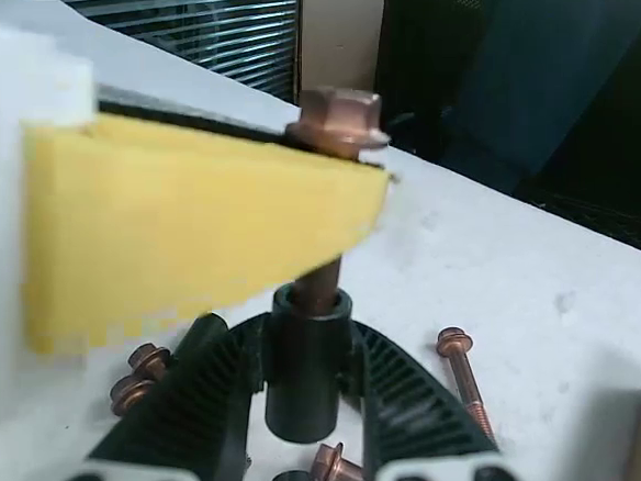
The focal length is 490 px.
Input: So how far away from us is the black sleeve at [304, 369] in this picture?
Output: Around 119 millimeters.
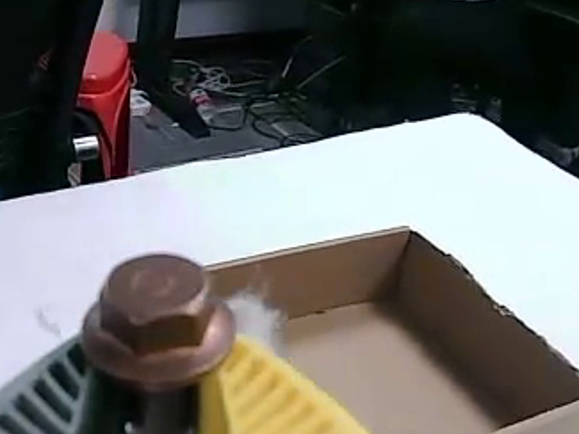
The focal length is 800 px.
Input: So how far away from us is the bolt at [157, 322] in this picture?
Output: Around 107 millimeters.
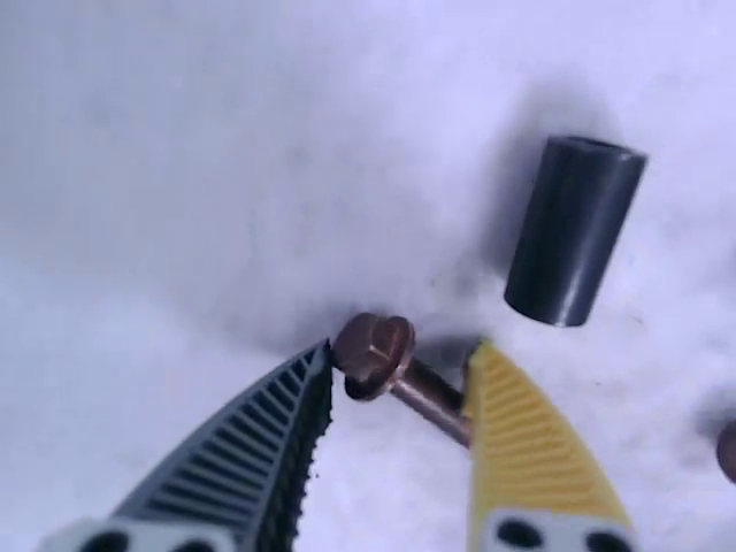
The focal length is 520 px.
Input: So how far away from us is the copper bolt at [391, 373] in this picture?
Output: Around 110 millimeters.
